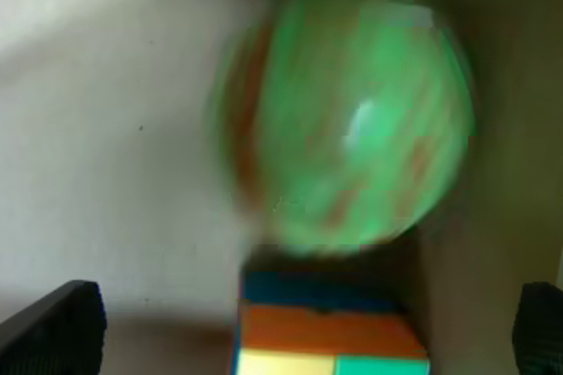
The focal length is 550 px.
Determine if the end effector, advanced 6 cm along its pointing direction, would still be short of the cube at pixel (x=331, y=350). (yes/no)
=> no
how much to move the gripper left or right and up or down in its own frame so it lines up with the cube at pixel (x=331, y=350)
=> 0.8 cm to the right; 4.1 cm down
